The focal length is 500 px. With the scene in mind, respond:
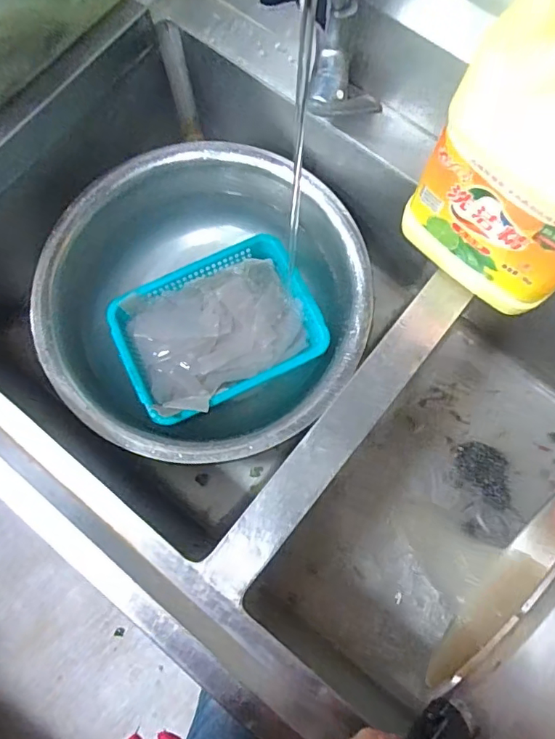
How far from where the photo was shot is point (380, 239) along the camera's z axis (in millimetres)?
826

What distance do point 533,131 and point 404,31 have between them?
0.874 ft

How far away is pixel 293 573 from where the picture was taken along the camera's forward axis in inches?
29.06

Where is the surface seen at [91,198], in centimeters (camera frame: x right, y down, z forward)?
(-27.5, -25.2, 74.0)

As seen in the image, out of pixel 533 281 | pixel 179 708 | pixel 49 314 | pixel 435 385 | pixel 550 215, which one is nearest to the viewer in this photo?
pixel 550 215

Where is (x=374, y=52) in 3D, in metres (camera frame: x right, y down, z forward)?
(0.118, -0.387, 0.612)

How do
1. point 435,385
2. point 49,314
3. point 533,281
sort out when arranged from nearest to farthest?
point 533,281, point 49,314, point 435,385

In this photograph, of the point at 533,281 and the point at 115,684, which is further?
the point at 115,684

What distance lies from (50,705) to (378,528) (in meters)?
1.023

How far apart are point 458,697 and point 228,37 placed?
2.640 feet

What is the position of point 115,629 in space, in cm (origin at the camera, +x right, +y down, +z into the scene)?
(-40.4, 64.9, 125.3)

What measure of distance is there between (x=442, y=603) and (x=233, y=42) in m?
0.851

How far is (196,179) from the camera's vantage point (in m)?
0.789

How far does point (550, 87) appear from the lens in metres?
0.380

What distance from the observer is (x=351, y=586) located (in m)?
0.751

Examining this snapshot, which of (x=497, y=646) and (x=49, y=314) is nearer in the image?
(x=497, y=646)

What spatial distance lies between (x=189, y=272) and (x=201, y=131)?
279 mm

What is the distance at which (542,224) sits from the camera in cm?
42.9

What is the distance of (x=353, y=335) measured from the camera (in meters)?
0.697

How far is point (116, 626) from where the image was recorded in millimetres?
1255

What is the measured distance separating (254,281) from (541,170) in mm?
465

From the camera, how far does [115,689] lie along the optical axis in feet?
4.006
